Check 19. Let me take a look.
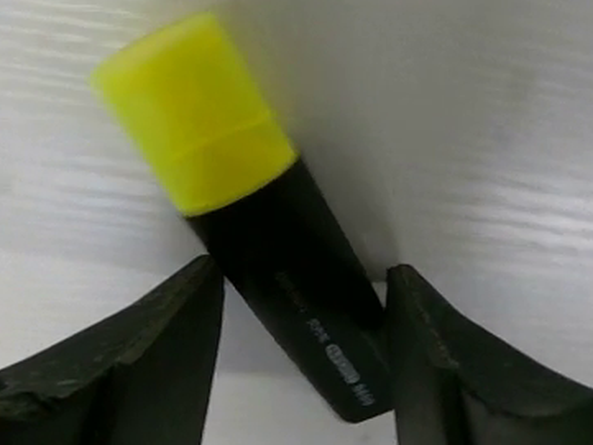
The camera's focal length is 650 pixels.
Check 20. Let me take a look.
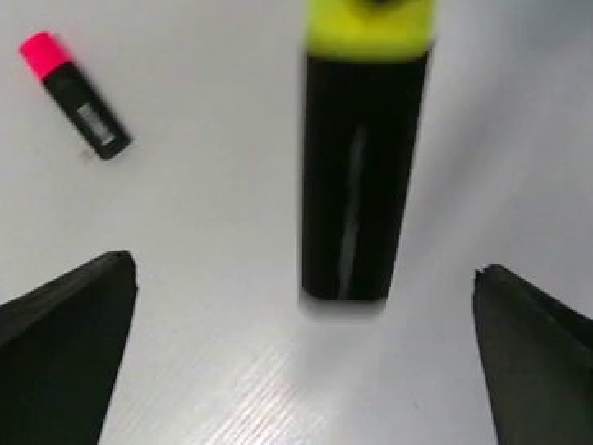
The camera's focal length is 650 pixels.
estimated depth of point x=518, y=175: 42.4 centimeters
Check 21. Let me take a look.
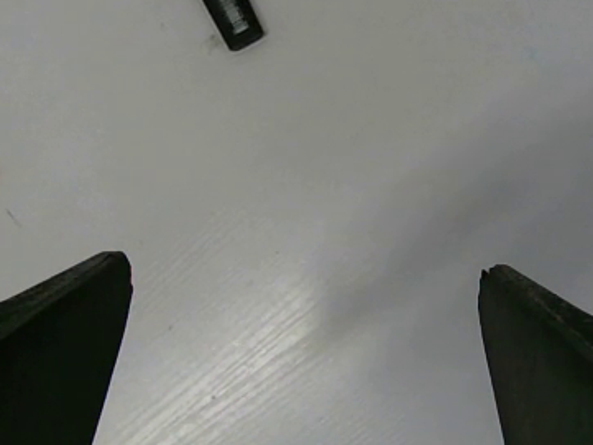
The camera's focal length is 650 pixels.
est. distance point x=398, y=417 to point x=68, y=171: 25.1 centimeters
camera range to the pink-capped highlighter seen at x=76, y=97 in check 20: 44.8 centimeters
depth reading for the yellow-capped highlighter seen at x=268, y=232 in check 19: 12.8 centimeters
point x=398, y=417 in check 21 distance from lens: 37.0 centimeters
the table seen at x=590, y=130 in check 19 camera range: 13.2 centimeters
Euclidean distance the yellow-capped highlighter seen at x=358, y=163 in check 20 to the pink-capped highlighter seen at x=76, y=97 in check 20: 34.7 centimeters
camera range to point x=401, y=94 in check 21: 38.4 centimeters
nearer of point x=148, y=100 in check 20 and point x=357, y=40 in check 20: point x=357, y=40 in check 20
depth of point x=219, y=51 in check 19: 11.4 centimeters
